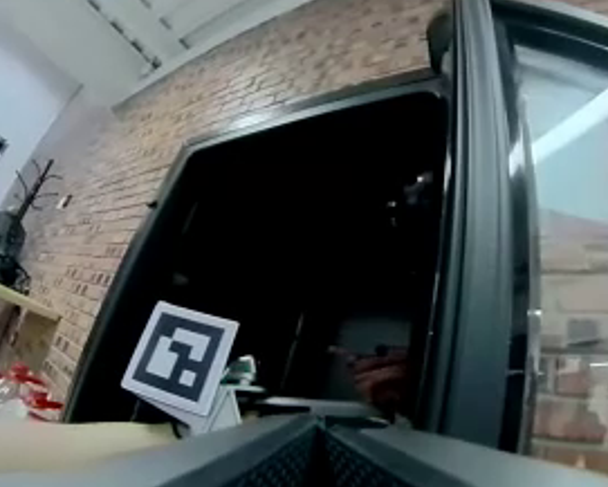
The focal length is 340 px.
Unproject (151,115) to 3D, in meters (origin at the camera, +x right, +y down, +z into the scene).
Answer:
(-0.875, -0.731, 1.781)

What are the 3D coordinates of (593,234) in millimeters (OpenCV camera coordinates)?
(134, -4, 127)

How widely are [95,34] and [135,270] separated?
2.864 m

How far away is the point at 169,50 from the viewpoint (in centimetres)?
227.1

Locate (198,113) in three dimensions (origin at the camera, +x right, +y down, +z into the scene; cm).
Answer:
(-47.3, -58.1, 142.3)

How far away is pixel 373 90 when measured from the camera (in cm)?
27.3

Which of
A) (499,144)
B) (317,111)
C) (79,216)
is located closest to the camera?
(499,144)

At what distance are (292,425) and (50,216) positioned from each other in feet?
8.546

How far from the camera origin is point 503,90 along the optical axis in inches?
5.21

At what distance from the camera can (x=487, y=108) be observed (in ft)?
0.408

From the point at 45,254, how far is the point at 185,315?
6.868 feet

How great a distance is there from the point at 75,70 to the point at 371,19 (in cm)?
236.2

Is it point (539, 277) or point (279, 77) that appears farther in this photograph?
point (279, 77)

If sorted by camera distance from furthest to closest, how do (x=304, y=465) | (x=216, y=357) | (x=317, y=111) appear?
(x=317, y=111), (x=216, y=357), (x=304, y=465)

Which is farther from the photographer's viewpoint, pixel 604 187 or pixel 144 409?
pixel 144 409

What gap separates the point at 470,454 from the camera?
73mm

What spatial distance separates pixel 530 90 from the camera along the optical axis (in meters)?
0.159

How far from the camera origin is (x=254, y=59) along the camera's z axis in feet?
4.627

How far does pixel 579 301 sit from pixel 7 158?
4.924 m

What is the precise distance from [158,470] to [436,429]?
0.072 m

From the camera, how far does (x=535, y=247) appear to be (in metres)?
0.115

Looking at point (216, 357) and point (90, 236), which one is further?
point (90, 236)

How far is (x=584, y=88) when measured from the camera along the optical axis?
156mm
